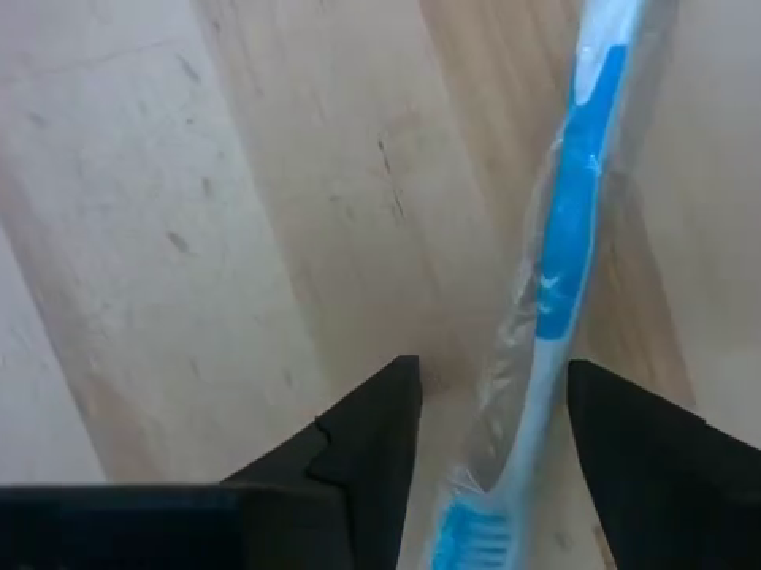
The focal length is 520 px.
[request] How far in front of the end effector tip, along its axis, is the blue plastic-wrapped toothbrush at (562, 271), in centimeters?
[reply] Around 0.7 centimeters.
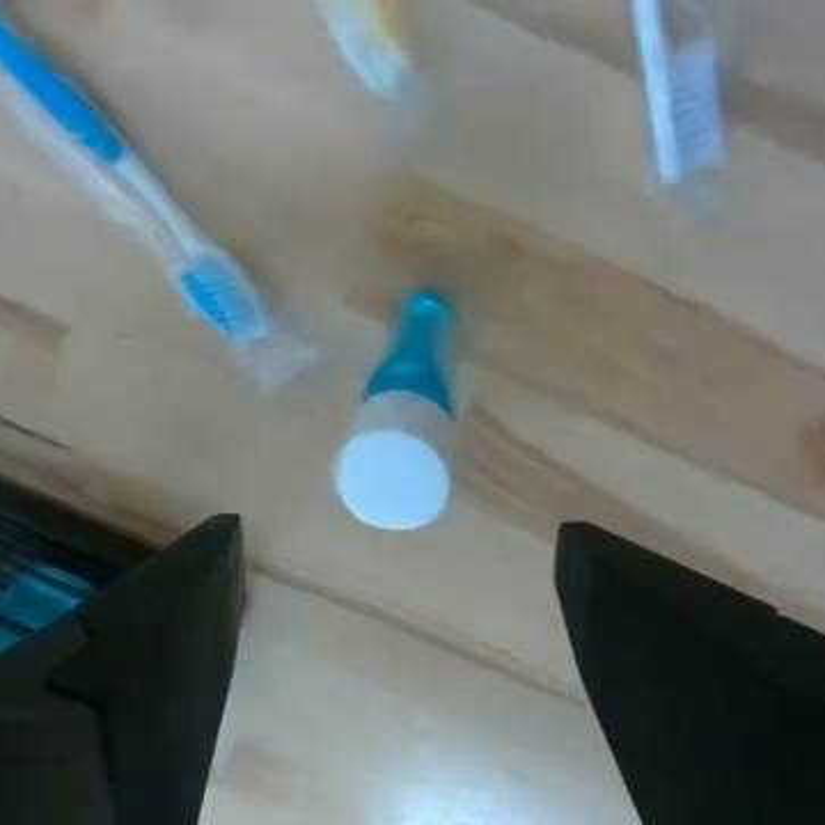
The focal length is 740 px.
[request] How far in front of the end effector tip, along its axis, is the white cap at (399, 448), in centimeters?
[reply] Around 3.0 centimeters.
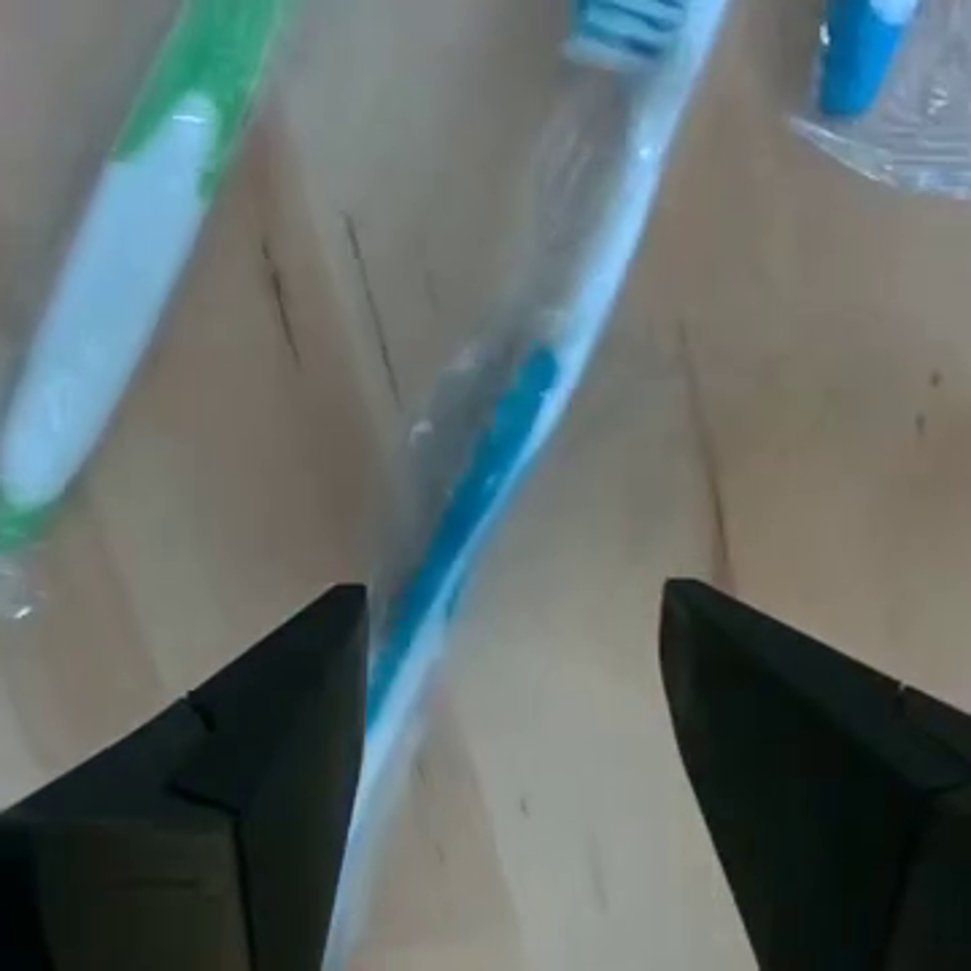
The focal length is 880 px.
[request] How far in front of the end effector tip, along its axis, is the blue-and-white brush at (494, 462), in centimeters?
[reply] Around 2.1 centimeters.
